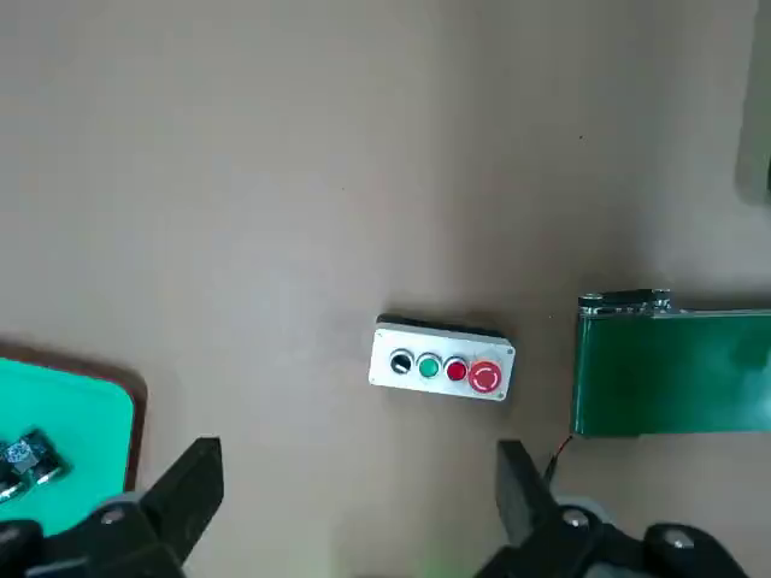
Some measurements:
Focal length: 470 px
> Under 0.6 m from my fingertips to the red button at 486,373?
Yes
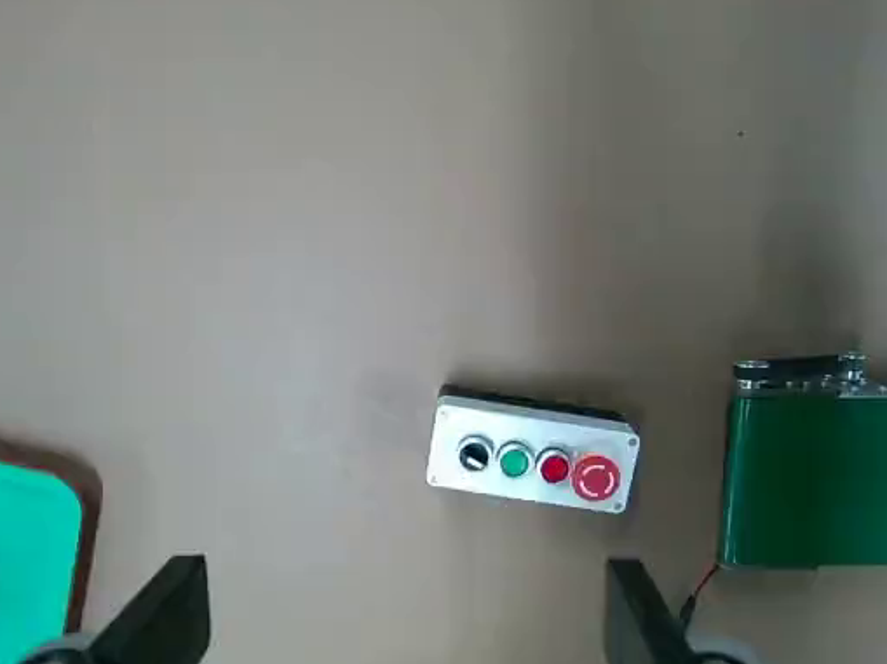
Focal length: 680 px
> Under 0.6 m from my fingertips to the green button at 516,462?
Yes
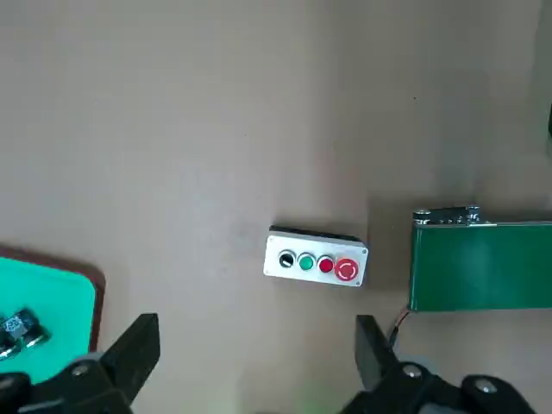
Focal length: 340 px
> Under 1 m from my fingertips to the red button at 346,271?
Yes
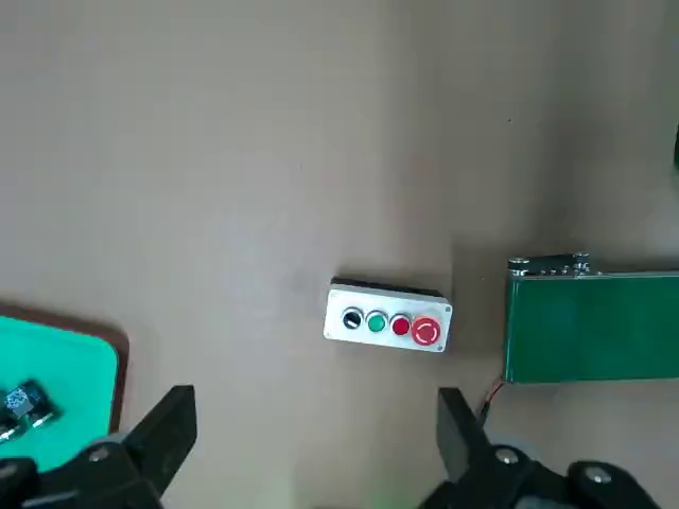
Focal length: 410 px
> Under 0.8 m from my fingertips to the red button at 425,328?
Yes
